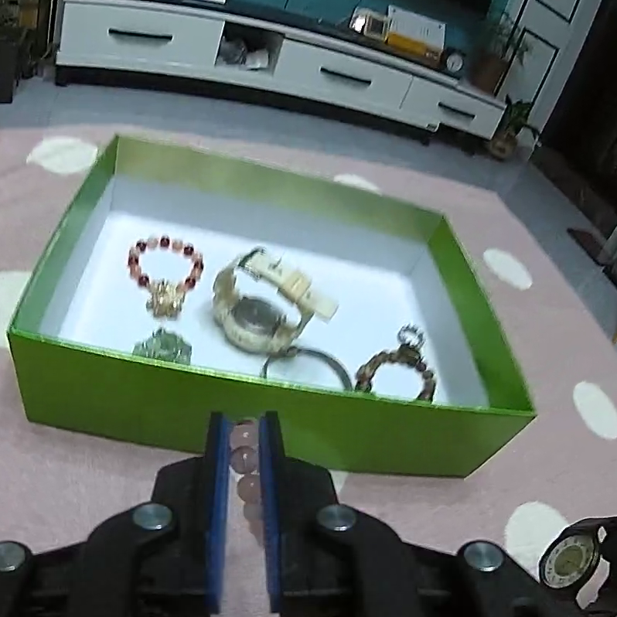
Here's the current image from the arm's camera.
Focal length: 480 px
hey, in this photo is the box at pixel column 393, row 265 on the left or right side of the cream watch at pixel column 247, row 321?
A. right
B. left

A. right

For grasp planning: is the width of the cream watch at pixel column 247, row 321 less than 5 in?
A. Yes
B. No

A. Yes

